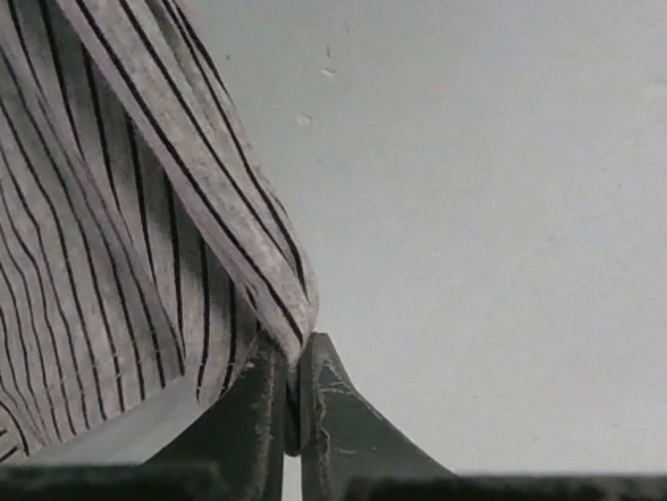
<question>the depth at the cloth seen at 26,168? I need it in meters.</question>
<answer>Around 0.187 meters.</answer>
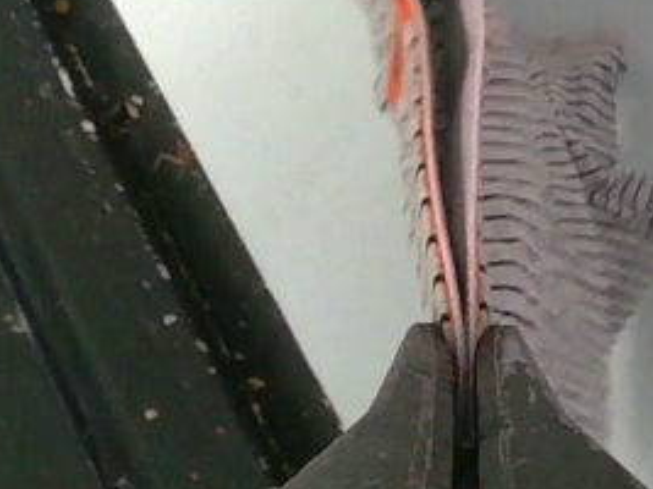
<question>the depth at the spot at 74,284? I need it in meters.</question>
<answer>Around 0.460 meters.</answer>
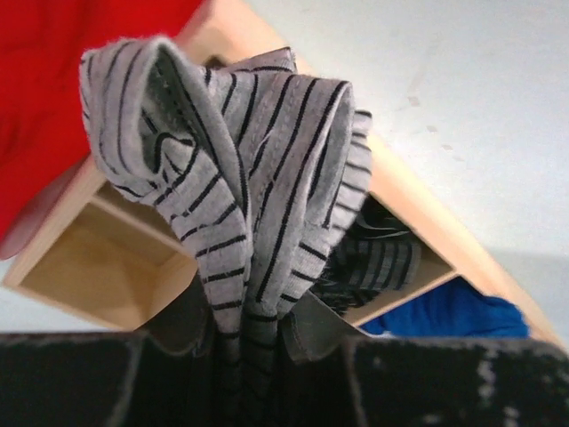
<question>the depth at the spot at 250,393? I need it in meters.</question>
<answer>Around 0.089 meters.</answer>
